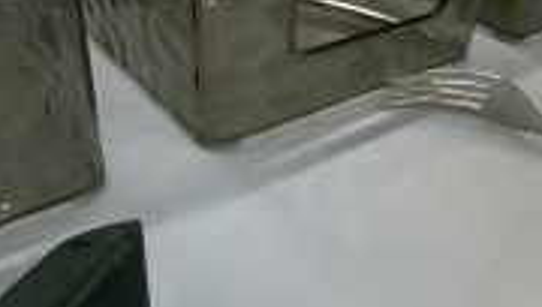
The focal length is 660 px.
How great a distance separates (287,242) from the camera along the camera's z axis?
0.216 meters

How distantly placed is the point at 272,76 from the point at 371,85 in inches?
2.27

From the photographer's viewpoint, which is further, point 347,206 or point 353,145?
point 353,145

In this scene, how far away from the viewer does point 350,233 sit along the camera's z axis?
0.220 meters

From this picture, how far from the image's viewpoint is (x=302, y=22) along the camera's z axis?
1.103 feet

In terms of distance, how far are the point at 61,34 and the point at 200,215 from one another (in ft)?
0.235

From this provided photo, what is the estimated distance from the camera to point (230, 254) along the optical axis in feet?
0.692

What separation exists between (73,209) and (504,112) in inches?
6.78

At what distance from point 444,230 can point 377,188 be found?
3.1 centimetres

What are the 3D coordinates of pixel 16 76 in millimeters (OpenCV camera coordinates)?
(-69, -20, 189)

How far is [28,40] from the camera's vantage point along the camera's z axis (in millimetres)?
186

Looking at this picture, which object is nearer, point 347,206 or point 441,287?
point 441,287

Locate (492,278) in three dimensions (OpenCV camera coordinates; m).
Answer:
(0.072, 0.041, 0.205)

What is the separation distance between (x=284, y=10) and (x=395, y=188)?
75 mm

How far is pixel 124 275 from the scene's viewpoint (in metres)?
0.089

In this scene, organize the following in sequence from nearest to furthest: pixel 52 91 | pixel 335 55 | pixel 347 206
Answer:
1. pixel 52 91
2. pixel 347 206
3. pixel 335 55

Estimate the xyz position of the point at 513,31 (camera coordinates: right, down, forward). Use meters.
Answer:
(0.127, -0.064, 0.337)

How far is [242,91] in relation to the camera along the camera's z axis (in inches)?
9.47

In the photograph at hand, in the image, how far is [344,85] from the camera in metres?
0.272

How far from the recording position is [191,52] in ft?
0.765

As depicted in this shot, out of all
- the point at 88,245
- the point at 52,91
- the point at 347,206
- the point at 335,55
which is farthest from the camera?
the point at 335,55

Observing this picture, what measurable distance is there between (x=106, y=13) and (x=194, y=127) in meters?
0.069

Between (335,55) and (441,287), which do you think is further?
(335,55)
